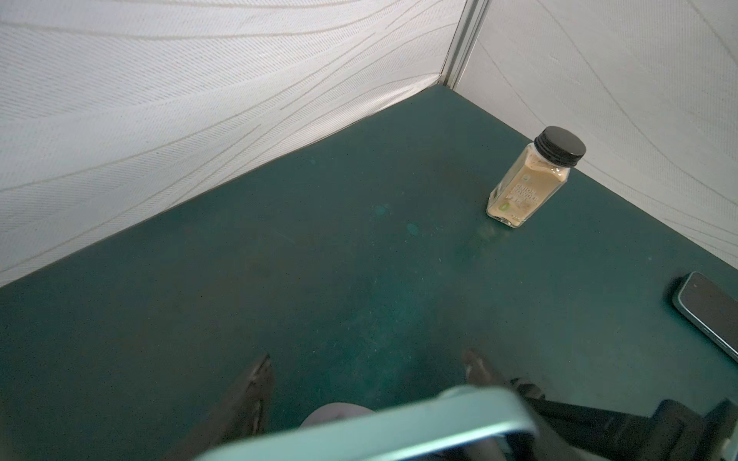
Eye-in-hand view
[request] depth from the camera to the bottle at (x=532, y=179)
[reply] 10.5 in
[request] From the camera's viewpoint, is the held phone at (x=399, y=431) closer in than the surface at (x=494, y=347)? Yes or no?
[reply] yes
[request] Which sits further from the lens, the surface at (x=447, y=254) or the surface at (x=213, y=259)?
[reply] the surface at (x=447, y=254)
